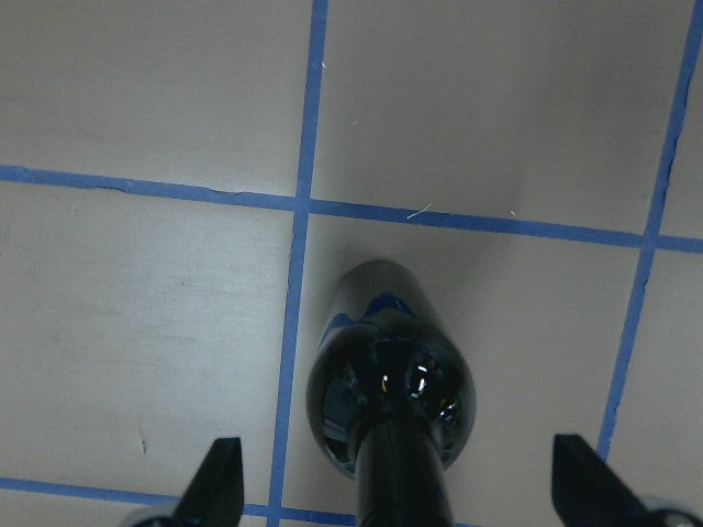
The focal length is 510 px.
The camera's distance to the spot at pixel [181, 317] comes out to 0.36 m.
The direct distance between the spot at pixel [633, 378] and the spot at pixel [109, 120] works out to 0.41 m.
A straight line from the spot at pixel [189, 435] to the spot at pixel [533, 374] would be 0.26 m long.
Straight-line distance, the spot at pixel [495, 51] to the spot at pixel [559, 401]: 0.25 m.
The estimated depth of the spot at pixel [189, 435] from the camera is 0.38 m.
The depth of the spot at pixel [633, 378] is 0.37 m.
